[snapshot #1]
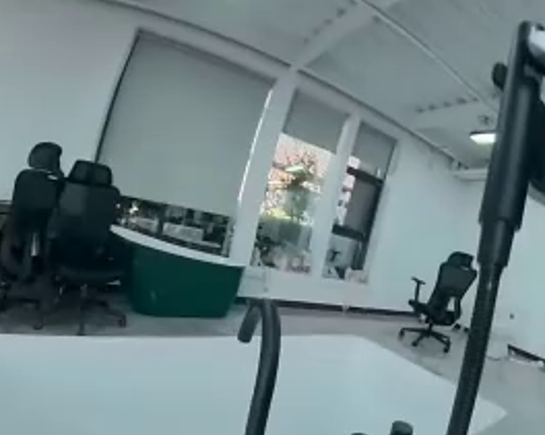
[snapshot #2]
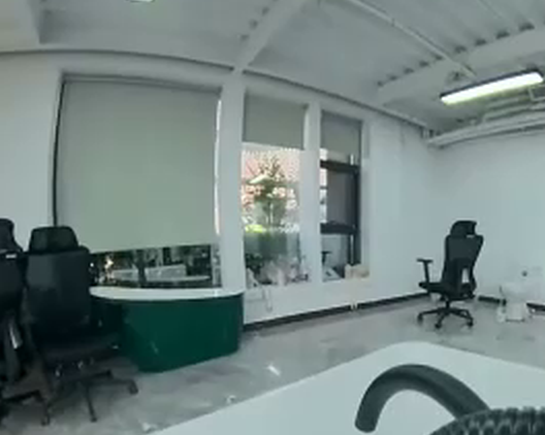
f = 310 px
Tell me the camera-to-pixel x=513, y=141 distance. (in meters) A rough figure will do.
3.5 metres
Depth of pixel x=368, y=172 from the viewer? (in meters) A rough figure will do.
4.2 metres
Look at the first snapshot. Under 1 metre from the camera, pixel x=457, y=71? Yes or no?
no
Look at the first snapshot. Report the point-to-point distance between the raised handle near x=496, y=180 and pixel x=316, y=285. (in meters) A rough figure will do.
4.0 metres
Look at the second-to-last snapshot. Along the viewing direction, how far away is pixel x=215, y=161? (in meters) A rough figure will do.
3.8 metres
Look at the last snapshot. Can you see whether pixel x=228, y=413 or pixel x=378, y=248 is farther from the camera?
pixel x=378, y=248
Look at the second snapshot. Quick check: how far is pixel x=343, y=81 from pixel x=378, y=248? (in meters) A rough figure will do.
2.2 metres
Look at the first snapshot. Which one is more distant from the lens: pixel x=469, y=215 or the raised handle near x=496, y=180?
pixel x=469, y=215
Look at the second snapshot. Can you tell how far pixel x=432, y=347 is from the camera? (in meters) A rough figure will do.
0.9 metres
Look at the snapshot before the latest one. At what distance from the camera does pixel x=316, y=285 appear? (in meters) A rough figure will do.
4.1 metres
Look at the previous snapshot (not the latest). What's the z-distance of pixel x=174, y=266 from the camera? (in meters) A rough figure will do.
2.9 metres
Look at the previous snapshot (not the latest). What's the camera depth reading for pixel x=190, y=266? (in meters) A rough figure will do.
2.9 metres
